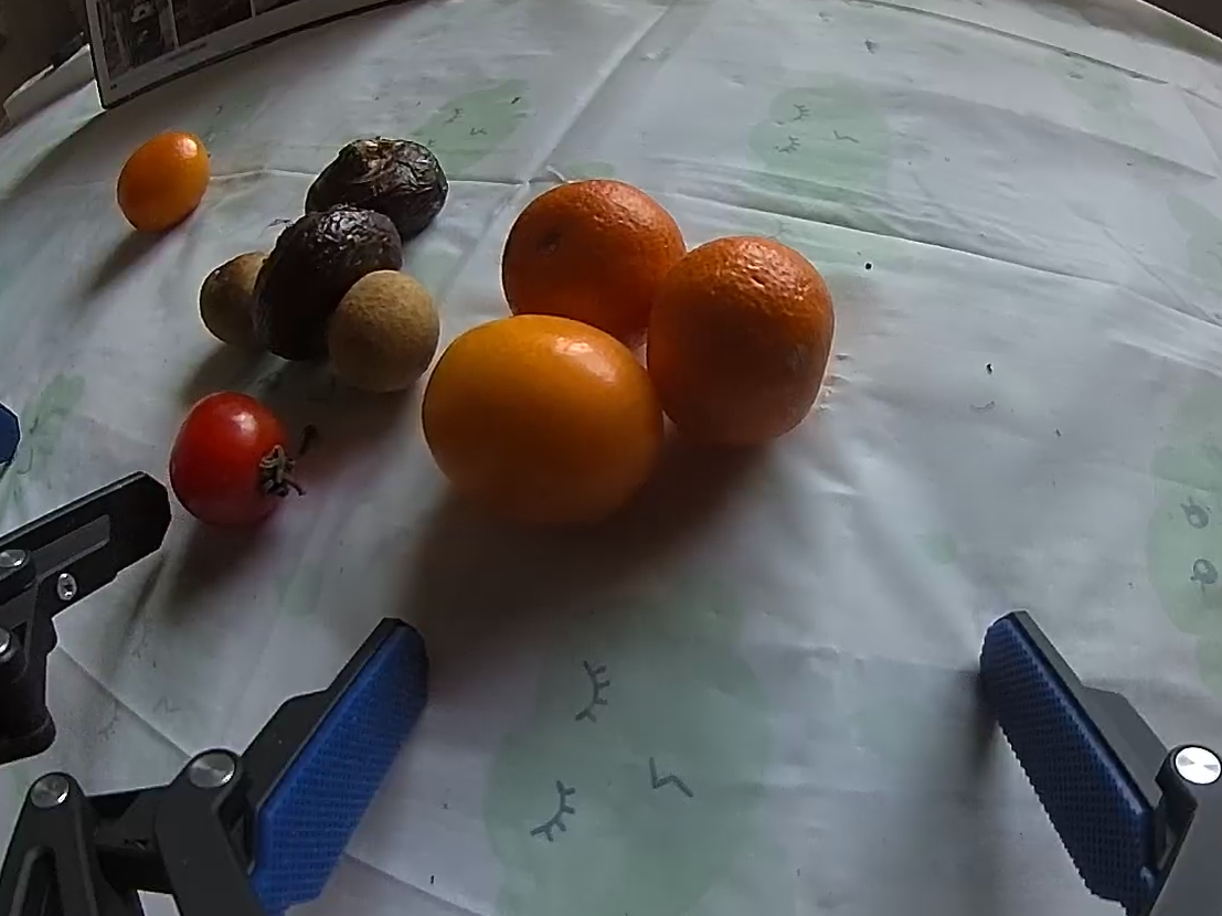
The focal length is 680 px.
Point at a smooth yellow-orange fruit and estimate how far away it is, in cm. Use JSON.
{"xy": [542, 416], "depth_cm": 10.4}
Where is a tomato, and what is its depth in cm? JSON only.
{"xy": [229, 456], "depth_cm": 11.1}
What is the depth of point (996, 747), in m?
0.101
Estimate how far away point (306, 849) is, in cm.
6.3
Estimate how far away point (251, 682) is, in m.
0.107
